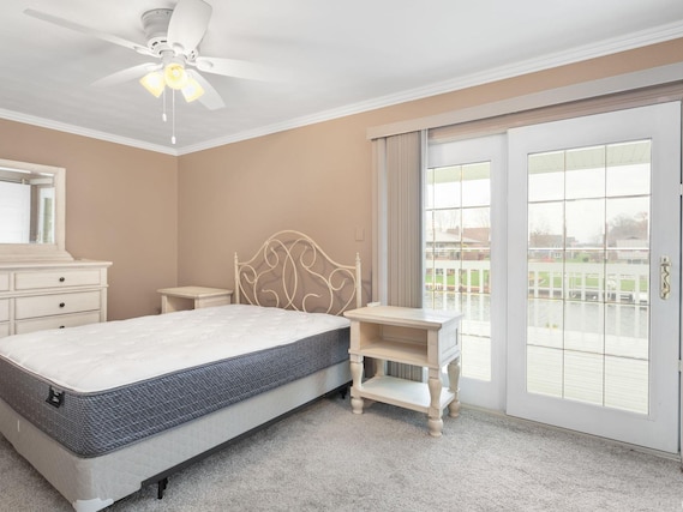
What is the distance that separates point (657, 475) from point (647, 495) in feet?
0.83

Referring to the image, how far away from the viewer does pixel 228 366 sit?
2.12m

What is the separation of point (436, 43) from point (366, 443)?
2.46m

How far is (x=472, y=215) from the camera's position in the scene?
9.69ft

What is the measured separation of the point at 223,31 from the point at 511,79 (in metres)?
1.91

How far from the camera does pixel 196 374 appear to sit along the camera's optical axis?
1.95 m

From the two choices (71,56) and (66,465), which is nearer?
(66,465)

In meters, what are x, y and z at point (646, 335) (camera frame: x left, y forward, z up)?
(-1.77, 2.35, -0.46)

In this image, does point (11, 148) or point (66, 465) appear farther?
point (11, 148)

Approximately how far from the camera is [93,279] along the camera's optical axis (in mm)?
3563

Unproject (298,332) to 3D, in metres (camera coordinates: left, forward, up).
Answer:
(0.30, 2.70, -0.53)

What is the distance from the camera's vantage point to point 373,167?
10.6 feet

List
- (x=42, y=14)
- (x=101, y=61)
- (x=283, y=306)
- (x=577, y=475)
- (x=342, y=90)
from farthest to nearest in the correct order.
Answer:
(x=283, y=306)
(x=342, y=90)
(x=101, y=61)
(x=577, y=475)
(x=42, y=14)

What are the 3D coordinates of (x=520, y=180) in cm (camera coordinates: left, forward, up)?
(-121, 270, 51)

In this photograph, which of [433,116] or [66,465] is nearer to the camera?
[66,465]

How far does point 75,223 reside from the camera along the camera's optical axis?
3.86m

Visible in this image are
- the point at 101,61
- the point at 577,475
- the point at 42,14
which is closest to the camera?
the point at 42,14

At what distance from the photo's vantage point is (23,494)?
1.80m

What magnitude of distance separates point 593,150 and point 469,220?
0.86 meters

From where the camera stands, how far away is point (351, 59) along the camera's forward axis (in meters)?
2.57

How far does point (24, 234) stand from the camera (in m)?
3.49

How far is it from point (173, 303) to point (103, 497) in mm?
2883

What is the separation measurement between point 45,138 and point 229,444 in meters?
3.46
